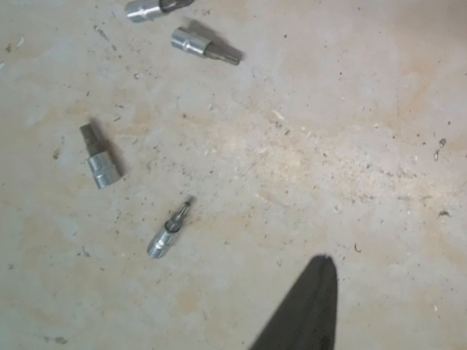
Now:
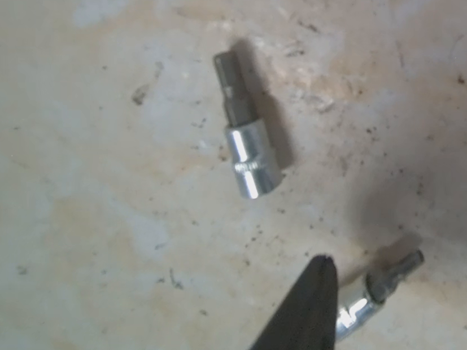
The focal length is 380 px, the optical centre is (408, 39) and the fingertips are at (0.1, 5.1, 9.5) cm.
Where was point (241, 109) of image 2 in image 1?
[93, 148]
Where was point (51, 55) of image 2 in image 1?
[16, 144]
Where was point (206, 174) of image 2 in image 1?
[90, 187]
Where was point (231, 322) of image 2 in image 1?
[116, 271]
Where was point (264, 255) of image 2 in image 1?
[124, 225]
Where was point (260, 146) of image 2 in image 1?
[103, 163]
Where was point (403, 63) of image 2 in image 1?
[160, 113]
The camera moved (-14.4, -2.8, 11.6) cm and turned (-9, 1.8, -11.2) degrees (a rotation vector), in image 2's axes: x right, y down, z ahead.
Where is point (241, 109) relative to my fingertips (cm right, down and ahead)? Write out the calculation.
Same point in image 1: (93, 148)
Lens distortion: small
With the camera's turn undone = (93, 148) rotated by (9, -1.8, 11.2) degrees = (69, 24)
Shift in x = 69 - 241 = -172 px
Pixels from centre = 69 - 408 = -339 px
Depth = (focal length × move right - pixels from centre × move ahead) / shift = (380 × (-14.4) - (-339) × 11.6) / (-172) = (-5472 - (-3932.4)) / (-172) = -1539.6 / (-172) = 9.0 cm
Right of the camera ≈ -3.9 cm
Down from the camera ≈ 1.5 cm
From the fingertips = (right, down, depth) - fingertips = (-3.9, 1.5, 9.0) - (0.1, 5.1, 9.5) = (-4.0, -3.6, -0.5) cm
If I closed now, would that point be between the fingertips? no
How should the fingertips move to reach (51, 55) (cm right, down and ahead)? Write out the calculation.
Same point in image 1: (16, 144)
Lens distortion: small
With the camera's turn undone = (16, 144) rotated by (9, -1.8, 11.2) degrees = (-11, 5)
Shift in x = -11 - 51 = -62 px
Pixels from centre = -11 - 408 = -419 px
Depth = (focal length × move right - pixels from centre × move ahead) / shift = (380 × (-14.4) - (-419) × 11.6) / (-62) = (-5472 - (-4860.4)) / (-62) = -611.6 / (-62) = 9.9 cm
Right of the camera = (x - centre x) × depth / focal length = (51 - 408) × 9.9 / 380 = -9.3 cm
Down from the camera = (y - centre y) × depth / focal length = (55 - 39) × 9.9 / 380 = 0.4 cm
From the fingertips = (right, down, depth) - fingertips = (-9.3, 0.4, 9.9) - (0.1, 5.1, 9.5) = (-9.4, -4.7, 0.4) cm
If I closed now, would that point be between the fingertips? no
